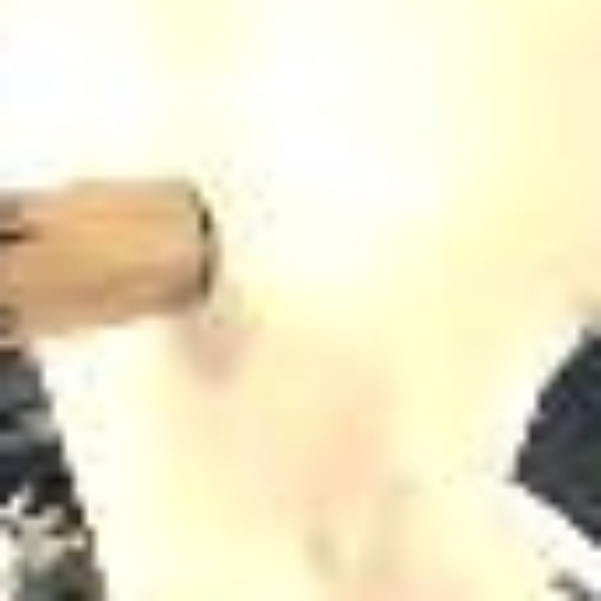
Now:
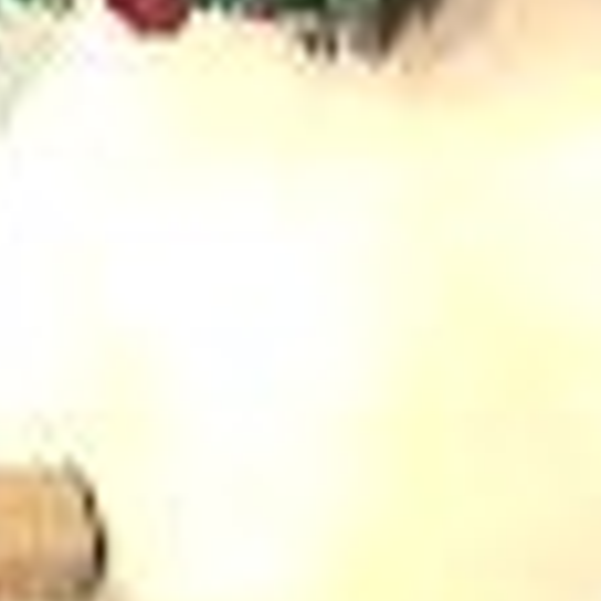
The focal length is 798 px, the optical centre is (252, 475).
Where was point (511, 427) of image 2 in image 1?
out of view
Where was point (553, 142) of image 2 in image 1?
out of view
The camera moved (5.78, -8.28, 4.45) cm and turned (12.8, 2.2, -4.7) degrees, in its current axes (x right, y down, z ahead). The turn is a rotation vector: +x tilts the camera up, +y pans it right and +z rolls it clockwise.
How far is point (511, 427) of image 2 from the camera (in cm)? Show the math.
Same point in image 1: out of view, so can't triangulate
Depth by eye ~ 28.5 cm
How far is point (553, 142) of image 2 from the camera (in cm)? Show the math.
Same point in image 1: out of view, so can't triangulate
Depth by eye ~ 26.0 cm
